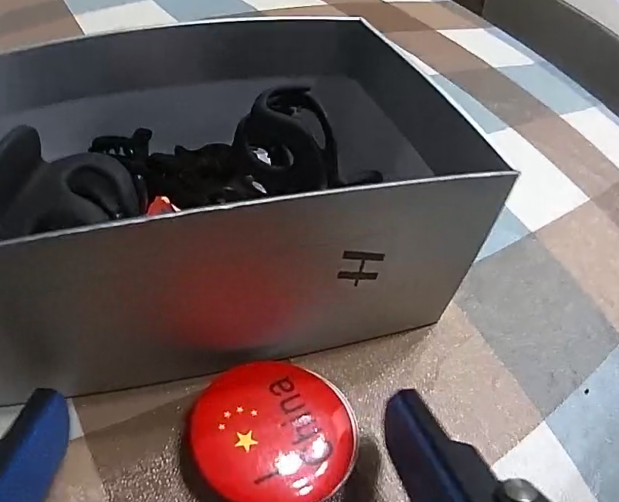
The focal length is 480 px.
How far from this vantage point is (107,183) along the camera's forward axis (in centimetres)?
13.2

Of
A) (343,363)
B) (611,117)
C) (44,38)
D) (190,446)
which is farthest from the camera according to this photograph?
(611,117)

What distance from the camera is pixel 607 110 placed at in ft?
1.051

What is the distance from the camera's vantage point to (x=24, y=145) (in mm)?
116

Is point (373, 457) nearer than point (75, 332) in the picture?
No

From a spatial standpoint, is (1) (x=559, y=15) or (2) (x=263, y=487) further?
(1) (x=559, y=15)

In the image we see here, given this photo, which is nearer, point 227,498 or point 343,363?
point 227,498

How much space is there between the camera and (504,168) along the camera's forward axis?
11.5 cm

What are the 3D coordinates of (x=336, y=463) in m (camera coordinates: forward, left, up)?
(0.111, -0.008, -0.053)

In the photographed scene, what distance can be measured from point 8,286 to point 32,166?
0.059 metres

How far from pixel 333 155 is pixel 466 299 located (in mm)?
71

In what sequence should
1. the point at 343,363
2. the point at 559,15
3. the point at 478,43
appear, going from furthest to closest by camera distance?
1. the point at 559,15
2. the point at 478,43
3. the point at 343,363

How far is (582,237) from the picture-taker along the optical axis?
0.204m

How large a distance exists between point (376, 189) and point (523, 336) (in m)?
0.100

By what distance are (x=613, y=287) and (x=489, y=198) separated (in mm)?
123

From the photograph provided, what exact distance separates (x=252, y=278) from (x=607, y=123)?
331 mm

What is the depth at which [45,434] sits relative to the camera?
0.086 meters

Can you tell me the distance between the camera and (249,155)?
153mm

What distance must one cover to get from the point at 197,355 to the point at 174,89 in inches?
3.86

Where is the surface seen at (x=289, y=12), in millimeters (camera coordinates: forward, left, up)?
(331, 9, 182)

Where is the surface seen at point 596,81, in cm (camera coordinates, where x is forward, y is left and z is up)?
(37.0, -27.7, 15.9)

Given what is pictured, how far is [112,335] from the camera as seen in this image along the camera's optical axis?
0.338 feet

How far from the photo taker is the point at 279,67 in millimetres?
174
